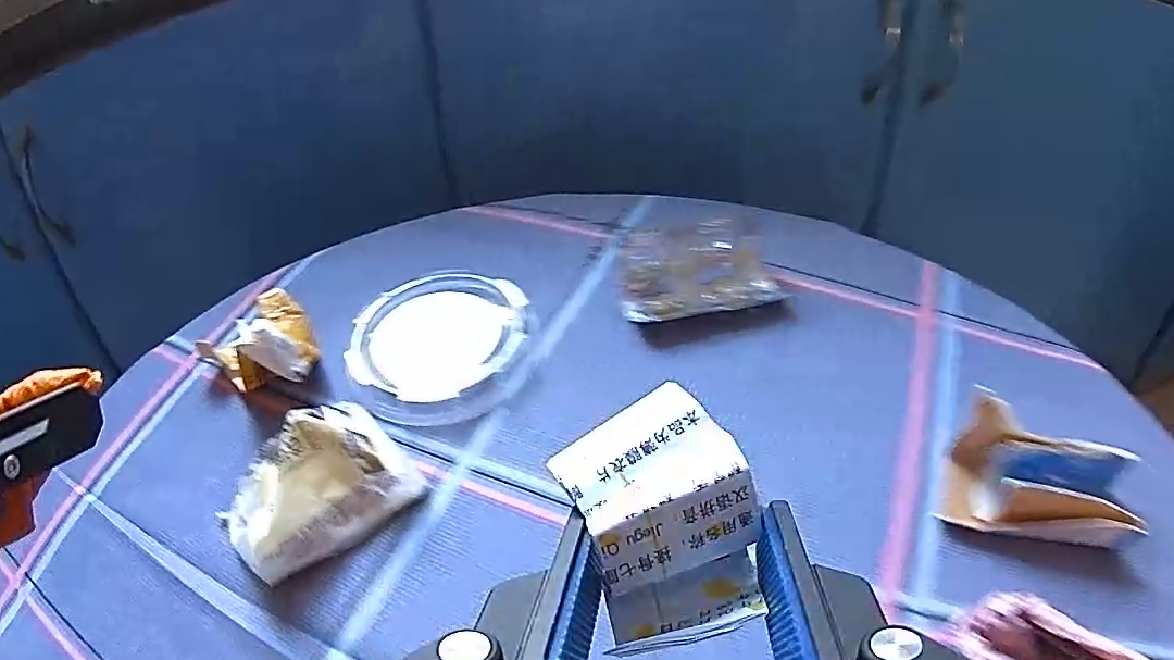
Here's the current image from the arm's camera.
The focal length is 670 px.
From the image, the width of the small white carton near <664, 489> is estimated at 30 millimetres.
